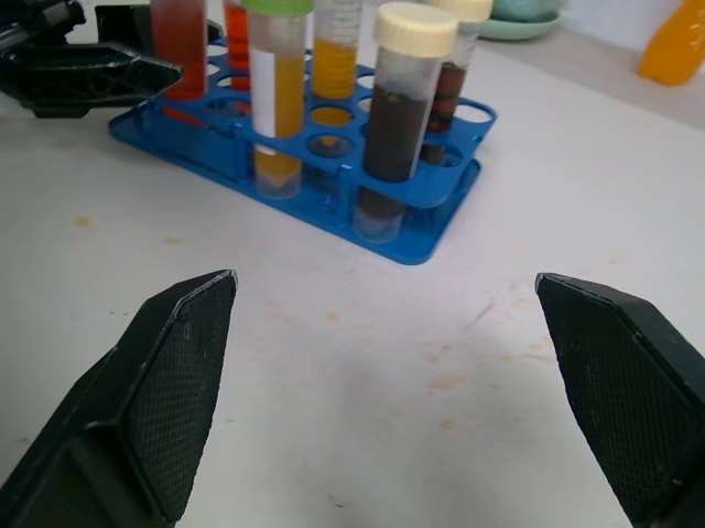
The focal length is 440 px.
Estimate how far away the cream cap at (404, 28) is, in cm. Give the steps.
True size ≈ 3.3 cm
Opposite edges: (376, 23), (454, 37)
Apparent size = √((454 − 376)² + (37 − 23)²) = 79 px
Depth = focal length × true size ÷ apparent size = 440 × 3.3 ÷ 79 = 18.4 cm
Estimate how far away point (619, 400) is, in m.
0.071
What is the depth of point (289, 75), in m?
0.218
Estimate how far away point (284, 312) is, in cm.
21.3
